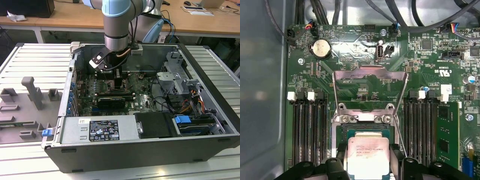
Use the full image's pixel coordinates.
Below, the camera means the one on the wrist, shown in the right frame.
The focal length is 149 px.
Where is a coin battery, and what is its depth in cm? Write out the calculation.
Position in the image: (321, 49)
Opposite edges: (315, 41), (326, 58)
Apparent size = √((326 − 315)² + (58 − 41)²) = 20 px
True size ≈ 2.3 cm
Distance from the camera = focal length × true size / apparent size = 149 × 2.3 / 20 = 17.1 cm
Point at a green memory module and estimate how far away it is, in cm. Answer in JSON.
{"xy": [446, 135], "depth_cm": 14.9}
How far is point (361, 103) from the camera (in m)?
0.17
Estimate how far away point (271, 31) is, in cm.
14.2
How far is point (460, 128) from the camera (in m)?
0.17
